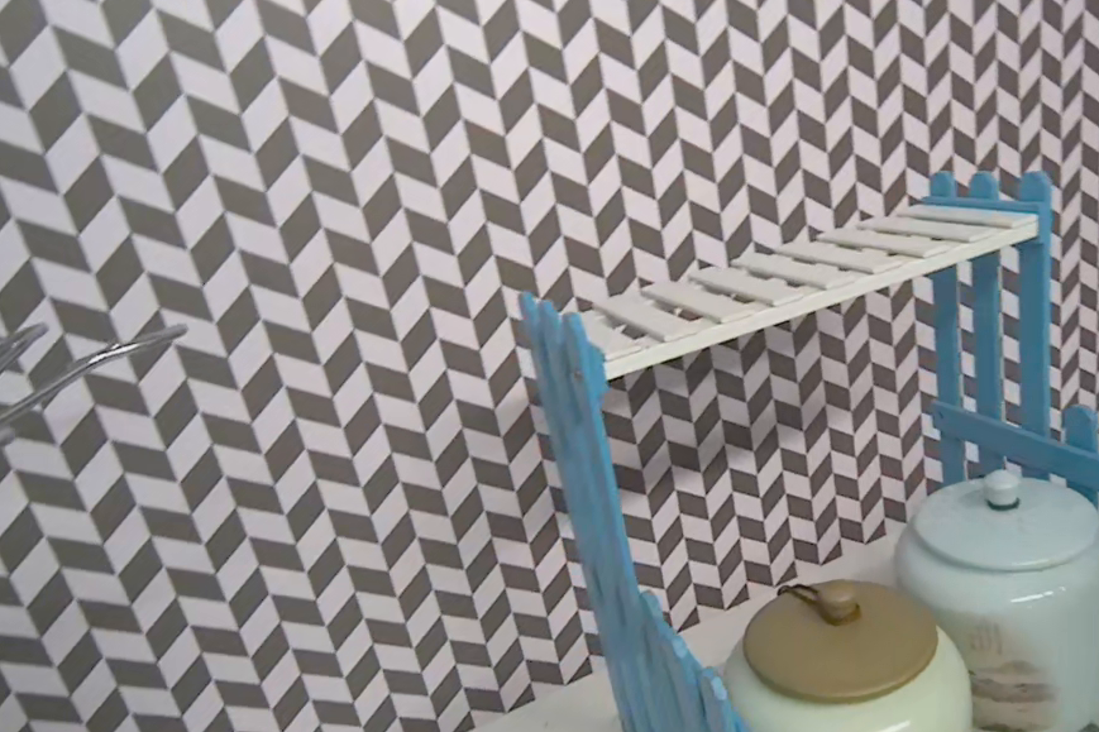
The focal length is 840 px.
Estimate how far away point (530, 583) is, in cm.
64.1
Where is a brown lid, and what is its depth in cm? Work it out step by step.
Location: (839, 642)
Edge pixels: (744, 641), (939, 641)
Span in the image = 939 - 744 = 195 px
True span ≈ 9.4 cm
Distance from the camera = focal length · true span / span in the image = 840 · 9.4 / 195 = 40.5 cm
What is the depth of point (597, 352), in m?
0.41
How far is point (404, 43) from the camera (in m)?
0.51
